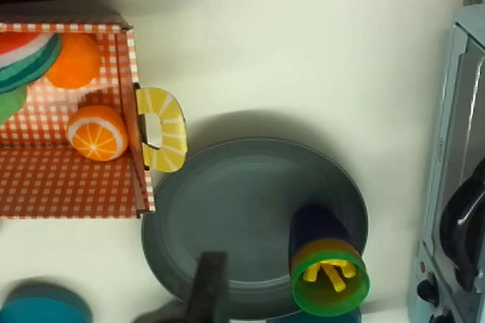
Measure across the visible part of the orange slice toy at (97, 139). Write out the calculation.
Physical size ≈ 5.3 cm
Edge pixels: (97, 105), (97, 161)
Apparent size = 161 - 105 = 56 px
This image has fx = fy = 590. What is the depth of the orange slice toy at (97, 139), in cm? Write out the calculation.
Depth = focal length × physical size / apparent size = 590 × 5.3 / 56 = 55.8 cm
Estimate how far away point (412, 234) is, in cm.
70.8
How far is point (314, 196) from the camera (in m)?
0.65
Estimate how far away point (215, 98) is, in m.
0.60
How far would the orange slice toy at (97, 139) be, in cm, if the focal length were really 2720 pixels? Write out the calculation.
Depth = focal length × physical size / apparent size = 2720 × 5.3 / 56 = 257.4 cm
